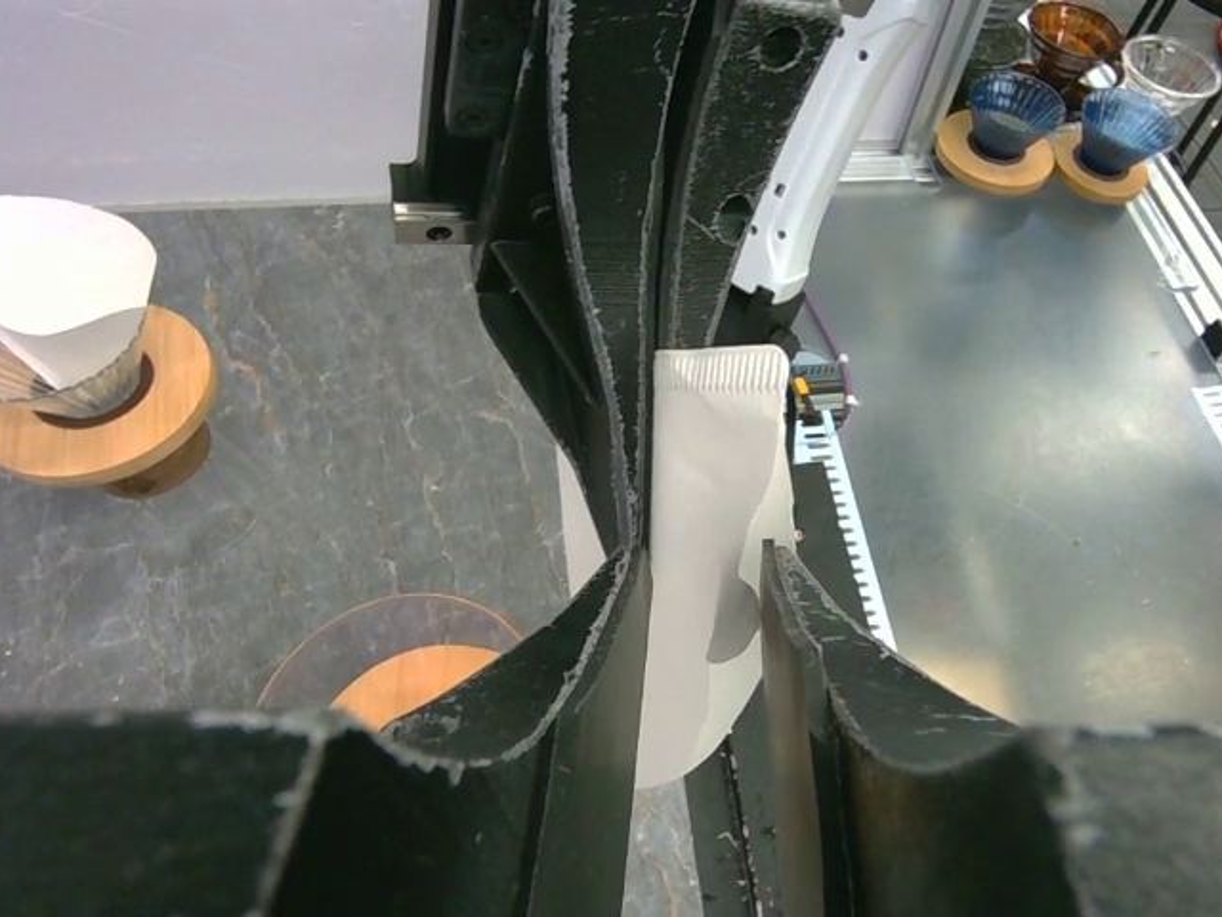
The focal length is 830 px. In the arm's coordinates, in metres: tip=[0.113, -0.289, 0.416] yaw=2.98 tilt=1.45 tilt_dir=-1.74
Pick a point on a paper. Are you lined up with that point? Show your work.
Paper: pixel (39, 262)
Where the gripper would land if lowered straight down: (696, 602)
Gap right in the image ≈ -0.305 m
Gap up in the image ≈ 0.223 m
Image right, in the arm's axes = (cos(yaw), sin(yaw)) = (cos(2.98), sin(2.98)) = (-0.987, 0.161)
Image up, in the arm's axes = (-sin(yaw), cos(yaw)) = (-0.161, -0.987)
Move = gap right × image right + gap up × image up = -0.305 × (-0.987, 0.161) + 0.223 × (-0.161, -0.987) = (0.265, -0.269) m
Goal = tip + move = (0.113, -0.289) + (0.265, -0.269) = (0.378, -0.558) m
Distance to move = √(0.265² + (-0.269)²) = 0.378 m
Lined up (within 0.02 m)? 0.378 ≥ 0.02, so no
